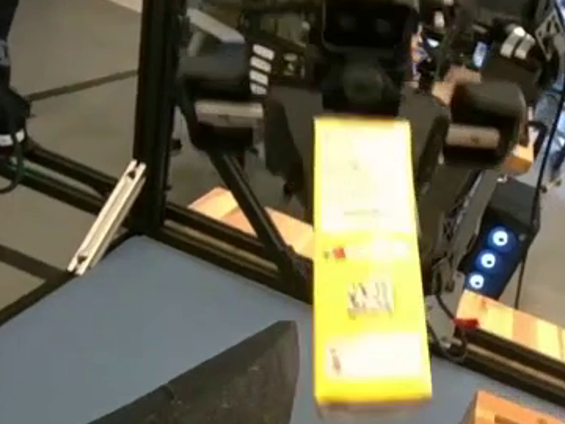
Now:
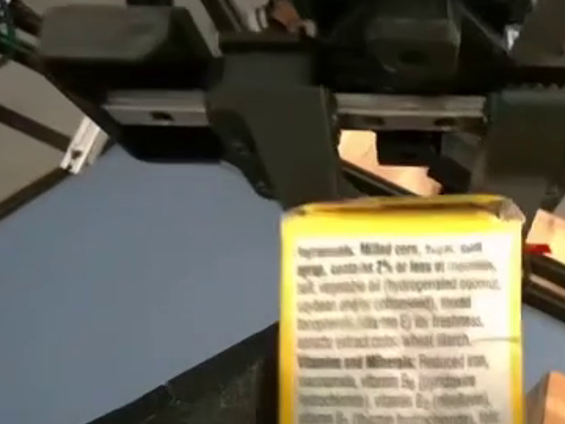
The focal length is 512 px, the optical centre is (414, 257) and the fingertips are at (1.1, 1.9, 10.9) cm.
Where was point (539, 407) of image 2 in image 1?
[471, 414]
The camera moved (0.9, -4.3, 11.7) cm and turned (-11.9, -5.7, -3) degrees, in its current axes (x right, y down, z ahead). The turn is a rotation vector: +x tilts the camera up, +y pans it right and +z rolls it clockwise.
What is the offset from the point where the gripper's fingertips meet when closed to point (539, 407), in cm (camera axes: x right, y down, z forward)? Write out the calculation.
Same point in image 1: (471, 414)
Lens distortion: small
Without the rotation = (471, 414) rotated by (11.9, 5.7, 3) degrees = (515, 309)
Shift in y = 309 - 407 = -98 px
Pixels from centre = 309 - 257 = 52 px
Depth = (focal length · move down - pixels from centre · move ahead) / shift = (512 · (-4.3) - 52 · 11.7) / (-98) = (-2201.6 - 608.4) / (-98) = -2810 / (-98) = 28.7 cm
Right of the camera = (x - centre x) · depth / focal length = (539 - 414) · 28.7 / 512 = 7.0 cm
Down from the camera = (y - centre y) · depth / focal length = (407 - 257) · 28.7 / 512 = 8.4 cm
Offset = (right, down, depth) - fingertips = (7.0, 8.4, 28.7) - (1.1, 1.9, 10.9) = (5.9, 6.5, 17.8) cm
Would the fingertips close on that exact spot? no
